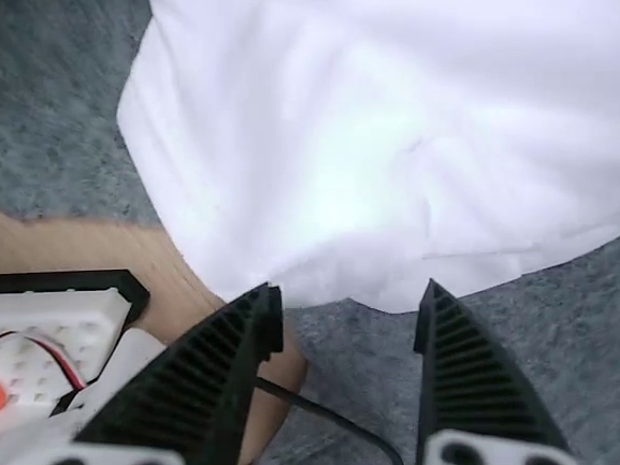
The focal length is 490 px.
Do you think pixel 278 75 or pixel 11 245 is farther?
pixel 11 245

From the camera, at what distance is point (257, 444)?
0.715 ft

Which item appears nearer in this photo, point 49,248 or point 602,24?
point 602,24

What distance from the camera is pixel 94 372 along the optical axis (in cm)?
18.6

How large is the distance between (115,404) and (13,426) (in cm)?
12.1

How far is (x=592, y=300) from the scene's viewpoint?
0.175 metres

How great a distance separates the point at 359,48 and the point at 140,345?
137mm

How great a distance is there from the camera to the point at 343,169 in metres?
0.154

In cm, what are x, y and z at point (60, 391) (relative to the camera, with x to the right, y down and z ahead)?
(-9.5, 6.1, 18.8)

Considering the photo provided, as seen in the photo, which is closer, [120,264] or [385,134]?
[385,134]

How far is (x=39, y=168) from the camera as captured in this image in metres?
0.169

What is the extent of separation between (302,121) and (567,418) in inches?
6.44

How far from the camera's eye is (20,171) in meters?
0.170

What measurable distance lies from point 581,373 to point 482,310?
0.168ft

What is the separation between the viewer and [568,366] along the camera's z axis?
18.9 cm

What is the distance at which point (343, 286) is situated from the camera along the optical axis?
174mm

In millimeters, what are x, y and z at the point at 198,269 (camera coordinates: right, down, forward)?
(-39, 13, 173)
